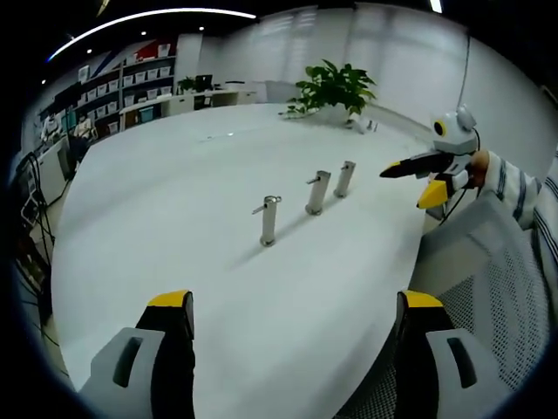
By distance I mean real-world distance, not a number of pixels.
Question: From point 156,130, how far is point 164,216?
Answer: 0.589m.

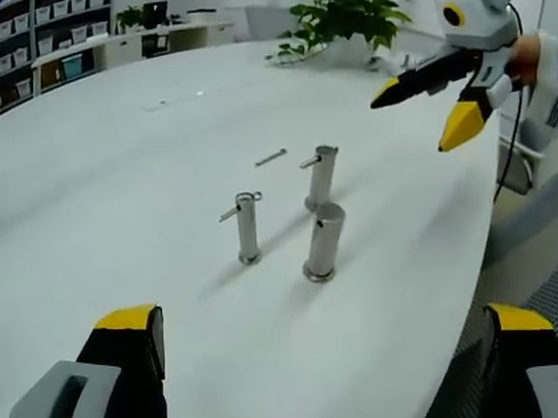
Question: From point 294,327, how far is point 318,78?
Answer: 0.676m.

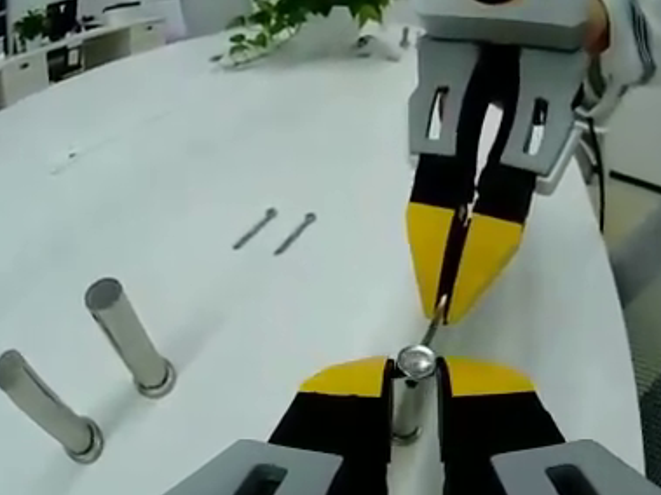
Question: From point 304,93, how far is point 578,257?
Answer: 0.472m.

